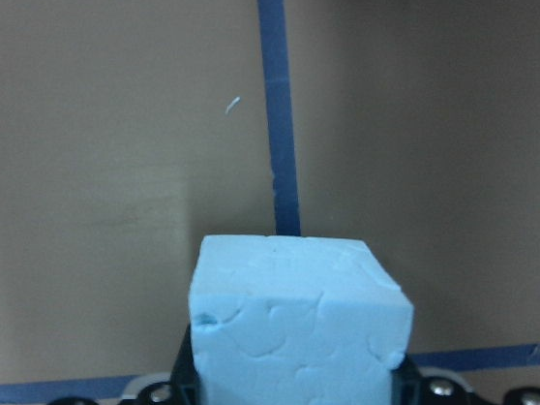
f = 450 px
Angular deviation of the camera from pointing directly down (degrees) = 11
